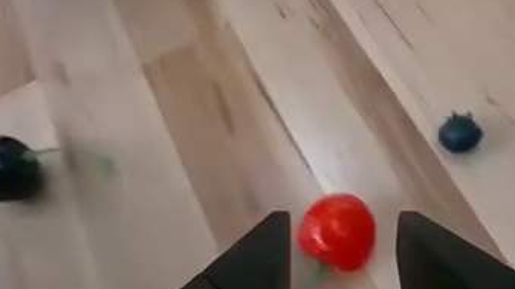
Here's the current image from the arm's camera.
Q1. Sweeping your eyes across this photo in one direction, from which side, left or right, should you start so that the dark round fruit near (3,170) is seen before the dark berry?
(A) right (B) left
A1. B

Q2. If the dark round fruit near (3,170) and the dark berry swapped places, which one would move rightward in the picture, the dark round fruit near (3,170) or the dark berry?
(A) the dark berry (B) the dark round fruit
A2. B

